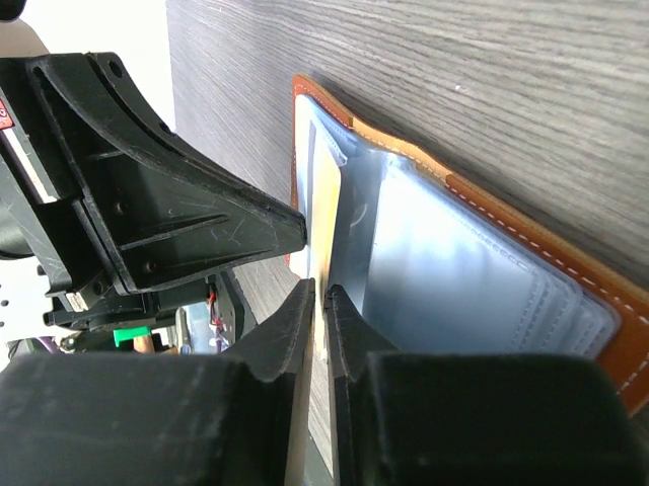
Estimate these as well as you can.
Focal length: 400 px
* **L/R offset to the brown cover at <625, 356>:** 0.058 m right.
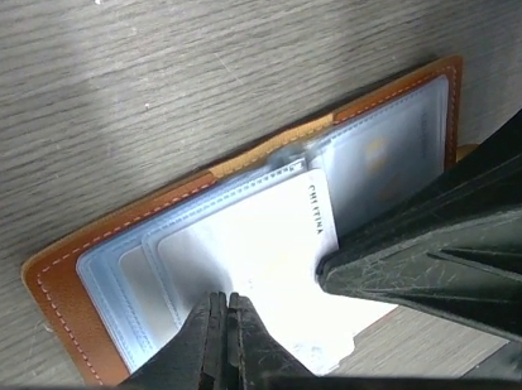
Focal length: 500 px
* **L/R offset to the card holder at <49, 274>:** 0.044 m left.
